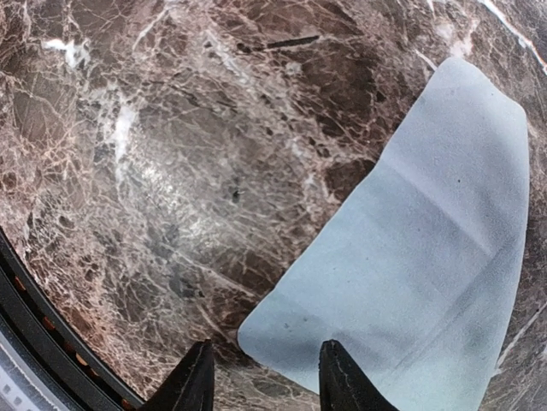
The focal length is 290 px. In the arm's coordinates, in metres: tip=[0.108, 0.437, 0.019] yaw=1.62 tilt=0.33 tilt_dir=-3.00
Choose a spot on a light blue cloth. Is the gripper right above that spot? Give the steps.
Light blue cloth: at (407, 278)
Spot straight below the gripper: (267, 346)
Error right in the image ~ 0.049 m
Error up in the image ~ 0.027 m
Image right, in the arm's axes = (cos(yaw), sin(yaw)) = (cos(1.62), sin(1.62)) = (-0.049, 0.999)
Image up, in the arm's axes = (-sin(yaw), cos(yaw)) = (-0.999, -0.049)
Move = error right * image right + error up * image up = 0.049 * (-0.049, 0.999) + 0.027 * (-0.999, -0.049) = (-0.029, 0.048) m
Target = tip + move = (0.108, 0.437) + (-0.029, 0.048) = (0.079, 0.485) m
Length of the move = sqrt((-0.029)**2 + 0.048**2) = 0.056 m
Lined up (within 0.02 m)? 0.056 >= 0.02, so no
